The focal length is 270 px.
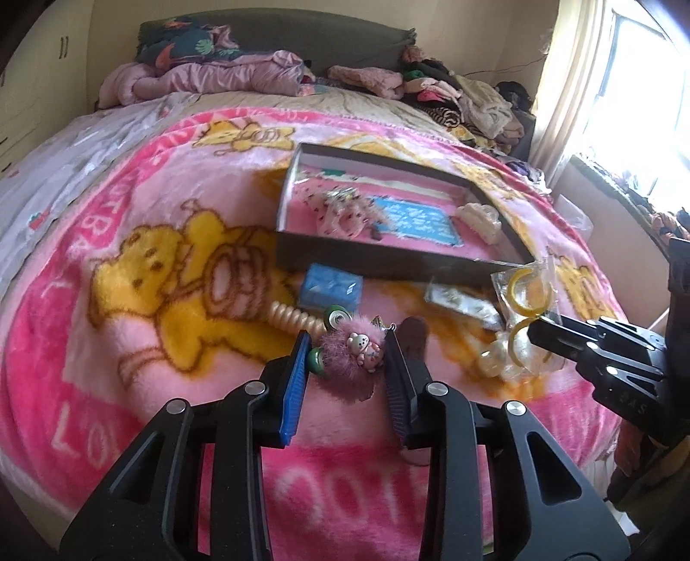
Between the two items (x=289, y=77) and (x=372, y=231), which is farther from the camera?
(x=289, y=77)

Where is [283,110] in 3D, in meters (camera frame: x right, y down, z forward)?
(-0.170, -0.463, 0.630)

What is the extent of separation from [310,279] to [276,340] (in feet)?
0.165

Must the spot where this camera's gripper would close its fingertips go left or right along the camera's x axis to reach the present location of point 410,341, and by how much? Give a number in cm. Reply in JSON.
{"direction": "right", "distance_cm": 4.6}

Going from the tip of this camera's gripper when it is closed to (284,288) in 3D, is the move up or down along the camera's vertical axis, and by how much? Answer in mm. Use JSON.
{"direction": "up", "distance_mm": 24}

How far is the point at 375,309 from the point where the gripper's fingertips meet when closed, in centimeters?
9.1

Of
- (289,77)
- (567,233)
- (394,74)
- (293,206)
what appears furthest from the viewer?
(394,74)

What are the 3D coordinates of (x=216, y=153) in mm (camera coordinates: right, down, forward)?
(-214, -203, 374)

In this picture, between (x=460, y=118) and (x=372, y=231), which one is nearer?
(x=372, y=231)

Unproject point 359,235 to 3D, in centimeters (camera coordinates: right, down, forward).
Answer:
(1.6, -4.2, 28.1)

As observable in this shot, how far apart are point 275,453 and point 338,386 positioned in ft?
0.241

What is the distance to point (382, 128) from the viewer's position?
69.1 cm

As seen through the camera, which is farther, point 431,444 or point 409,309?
point 409,309

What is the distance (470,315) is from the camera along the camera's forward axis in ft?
0.681

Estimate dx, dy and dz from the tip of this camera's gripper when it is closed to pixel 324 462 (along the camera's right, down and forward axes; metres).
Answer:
(-0.012, 0.079, 0.003)

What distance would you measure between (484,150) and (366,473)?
1815 mm

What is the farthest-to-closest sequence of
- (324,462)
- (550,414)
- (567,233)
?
(567,233)
(550,414)
(324,462)

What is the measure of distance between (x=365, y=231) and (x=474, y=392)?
0.194 metres

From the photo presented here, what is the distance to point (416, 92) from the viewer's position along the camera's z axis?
141.0cm

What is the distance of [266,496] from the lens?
0.347ft

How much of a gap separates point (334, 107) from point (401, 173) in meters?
0.718

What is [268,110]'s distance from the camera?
0.590 m

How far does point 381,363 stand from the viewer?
0.353ft

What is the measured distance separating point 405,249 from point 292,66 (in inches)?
47.37

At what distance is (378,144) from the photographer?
1.821ft

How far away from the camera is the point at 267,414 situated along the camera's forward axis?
70 mm

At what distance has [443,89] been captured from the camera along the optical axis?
1.311 m
